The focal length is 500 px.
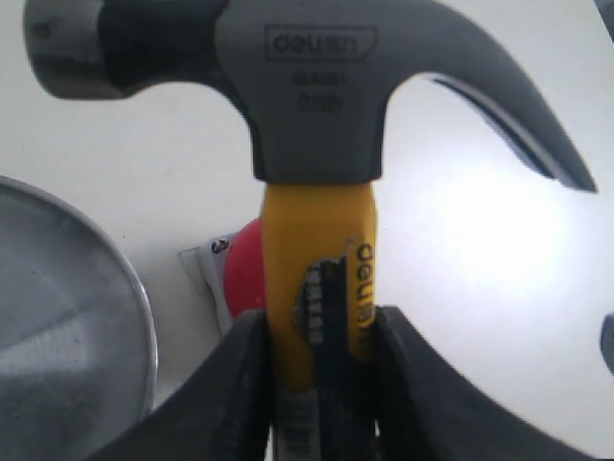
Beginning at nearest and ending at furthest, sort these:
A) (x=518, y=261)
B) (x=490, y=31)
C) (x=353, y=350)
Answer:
(x=353, y=350), (x=518, y=261), (x=490, y=31)

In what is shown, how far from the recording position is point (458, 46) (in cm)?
8.4

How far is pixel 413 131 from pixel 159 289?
10.77 inches

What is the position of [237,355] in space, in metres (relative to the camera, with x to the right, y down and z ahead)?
(-0.013, 0.023, 0.093)

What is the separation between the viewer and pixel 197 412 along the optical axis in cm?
7.7

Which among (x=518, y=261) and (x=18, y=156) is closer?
(x=18, y=156)

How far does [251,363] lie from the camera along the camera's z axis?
0.093 metres

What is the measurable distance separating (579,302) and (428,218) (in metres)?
0.207

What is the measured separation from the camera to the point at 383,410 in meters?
0.102

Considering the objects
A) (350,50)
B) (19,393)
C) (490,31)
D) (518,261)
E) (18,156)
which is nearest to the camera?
(350,50)

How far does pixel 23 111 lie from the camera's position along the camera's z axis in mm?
300

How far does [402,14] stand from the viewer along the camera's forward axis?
0.080 m

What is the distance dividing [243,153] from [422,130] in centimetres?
19.0

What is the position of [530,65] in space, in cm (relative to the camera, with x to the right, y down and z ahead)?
(26.4, -19.6, 59.1)

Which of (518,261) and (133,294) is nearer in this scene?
(133,294)

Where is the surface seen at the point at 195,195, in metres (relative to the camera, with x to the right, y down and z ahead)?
(-0.075, -0.024, 0.341)

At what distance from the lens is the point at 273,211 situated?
9.4 cm

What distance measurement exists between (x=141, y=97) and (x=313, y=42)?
0.946ft

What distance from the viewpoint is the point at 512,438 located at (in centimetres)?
6.7

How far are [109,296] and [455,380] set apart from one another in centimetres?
24.4

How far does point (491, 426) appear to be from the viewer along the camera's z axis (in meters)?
0.070

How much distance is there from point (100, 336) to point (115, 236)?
0.200 feet

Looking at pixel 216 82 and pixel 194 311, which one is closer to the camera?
pixel 216 82
